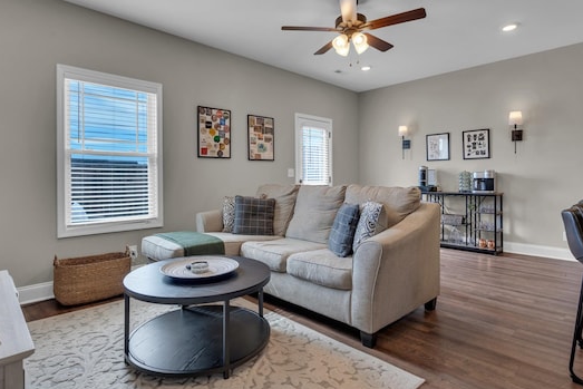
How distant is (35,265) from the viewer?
9.59ft

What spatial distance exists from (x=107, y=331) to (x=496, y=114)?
546 cm

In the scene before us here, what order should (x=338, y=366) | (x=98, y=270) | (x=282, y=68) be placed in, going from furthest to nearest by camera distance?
(x=282, y=68) > (x=98, y=270) > (x=338, y=366)

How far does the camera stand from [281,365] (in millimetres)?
1935

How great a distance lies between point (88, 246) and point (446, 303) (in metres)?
3.36

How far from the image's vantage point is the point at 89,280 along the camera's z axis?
2.86 meters

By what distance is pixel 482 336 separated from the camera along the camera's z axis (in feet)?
7.70

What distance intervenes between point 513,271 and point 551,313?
4.32 ft

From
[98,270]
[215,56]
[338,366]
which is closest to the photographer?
[338,366]

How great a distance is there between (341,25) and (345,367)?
2.68 meters

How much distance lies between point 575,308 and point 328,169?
384 centimetres

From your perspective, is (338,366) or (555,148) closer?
(338,366)

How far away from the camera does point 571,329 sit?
2.42m

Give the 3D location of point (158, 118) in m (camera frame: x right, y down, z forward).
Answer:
(-1.50, -0.86, 3.69)

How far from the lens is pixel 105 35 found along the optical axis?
10.8ft

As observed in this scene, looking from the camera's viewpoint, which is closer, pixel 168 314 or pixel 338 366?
pixel 338 366

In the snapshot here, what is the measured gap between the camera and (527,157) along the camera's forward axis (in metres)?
4.71

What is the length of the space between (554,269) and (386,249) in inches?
122

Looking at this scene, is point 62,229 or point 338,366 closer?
point 338,366

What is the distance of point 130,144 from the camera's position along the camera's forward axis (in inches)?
138

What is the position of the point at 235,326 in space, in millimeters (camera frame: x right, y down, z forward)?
(-374, 876, 2242)

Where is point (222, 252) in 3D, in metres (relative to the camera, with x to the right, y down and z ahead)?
(-0.65, 0.54, 3.11)

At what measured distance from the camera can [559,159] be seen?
4.48 meters
